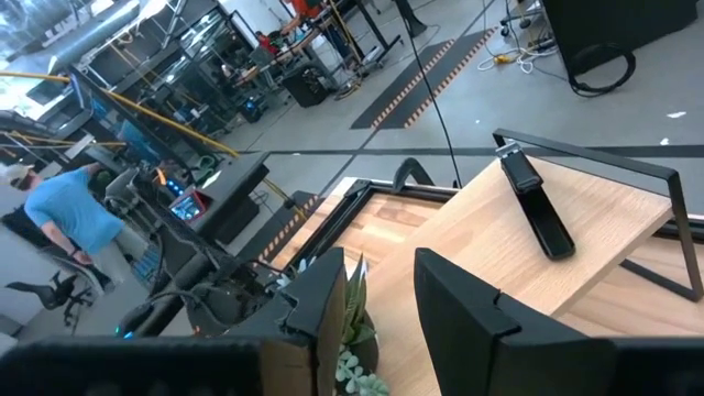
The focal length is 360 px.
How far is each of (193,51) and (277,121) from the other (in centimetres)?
161.2

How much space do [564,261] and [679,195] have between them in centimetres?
10.3

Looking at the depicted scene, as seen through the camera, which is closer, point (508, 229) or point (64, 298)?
point (508, 229)

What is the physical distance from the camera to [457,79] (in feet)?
10.960

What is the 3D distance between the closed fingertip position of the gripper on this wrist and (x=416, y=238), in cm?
35.4

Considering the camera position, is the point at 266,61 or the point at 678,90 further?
the point at 266,61

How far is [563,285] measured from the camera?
0.989 ft

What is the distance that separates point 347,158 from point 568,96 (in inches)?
75.47

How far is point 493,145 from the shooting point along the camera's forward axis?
2.301 m

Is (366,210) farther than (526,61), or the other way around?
(526,61)

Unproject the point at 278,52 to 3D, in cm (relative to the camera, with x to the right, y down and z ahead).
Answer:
(-103.8, -219.2, 522.8)

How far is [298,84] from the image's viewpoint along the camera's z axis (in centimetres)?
558.2

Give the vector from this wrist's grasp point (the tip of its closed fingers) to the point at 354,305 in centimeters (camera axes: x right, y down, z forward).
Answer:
(-0.6, 7.1, 19.9)

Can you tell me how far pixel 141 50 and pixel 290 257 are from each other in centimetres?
544.1

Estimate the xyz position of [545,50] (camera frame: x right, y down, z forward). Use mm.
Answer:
(1528, -1185, 2771)

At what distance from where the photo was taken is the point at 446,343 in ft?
0.269

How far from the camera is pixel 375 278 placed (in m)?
0.443

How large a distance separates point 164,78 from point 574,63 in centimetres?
513.2

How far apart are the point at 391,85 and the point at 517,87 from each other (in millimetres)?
1936

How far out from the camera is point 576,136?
191.6 cm

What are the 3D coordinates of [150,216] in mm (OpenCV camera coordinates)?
(-350, 25, 624)

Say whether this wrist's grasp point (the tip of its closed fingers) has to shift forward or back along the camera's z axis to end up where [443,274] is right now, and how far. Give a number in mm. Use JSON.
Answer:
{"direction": "back", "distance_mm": 23}

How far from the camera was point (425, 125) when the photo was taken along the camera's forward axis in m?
3.044

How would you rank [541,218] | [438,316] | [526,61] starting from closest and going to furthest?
[438,316]
[541,218]
[526,61]

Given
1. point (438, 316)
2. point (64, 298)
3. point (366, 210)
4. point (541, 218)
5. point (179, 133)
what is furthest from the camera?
point (64, 298)

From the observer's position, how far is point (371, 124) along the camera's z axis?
3778 millimetres

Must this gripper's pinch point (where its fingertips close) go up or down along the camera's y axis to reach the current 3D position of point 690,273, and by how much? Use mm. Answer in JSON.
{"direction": "down", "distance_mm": 52}
